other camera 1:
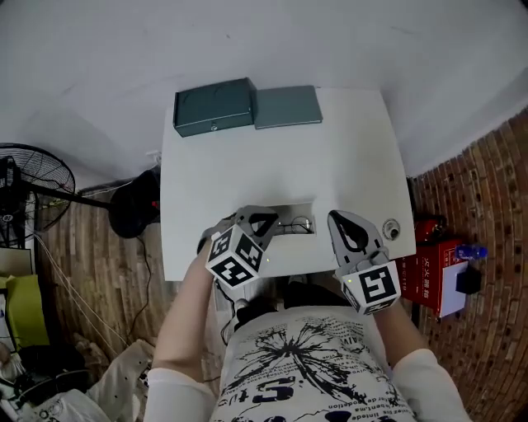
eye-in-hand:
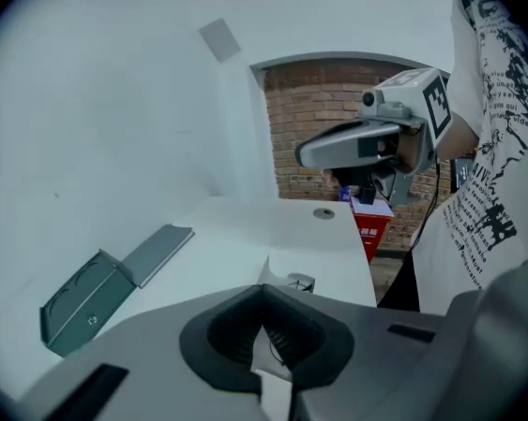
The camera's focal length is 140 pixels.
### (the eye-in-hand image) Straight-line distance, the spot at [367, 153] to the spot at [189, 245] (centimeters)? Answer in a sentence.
Going straight from the spot at [367, 153] to the spot at [189, 245] covers 46.2 cm.

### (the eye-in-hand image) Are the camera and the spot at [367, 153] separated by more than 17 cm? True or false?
False

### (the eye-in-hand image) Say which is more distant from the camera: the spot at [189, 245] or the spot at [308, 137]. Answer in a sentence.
Of the spot at [189, 245] and the spot at [308, 137], the more remote from the camera is the spot at [308, 137].

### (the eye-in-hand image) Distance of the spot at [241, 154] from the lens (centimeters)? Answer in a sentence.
Looking through the camera, the spot at [241, 154] is about 90.7 cm away.

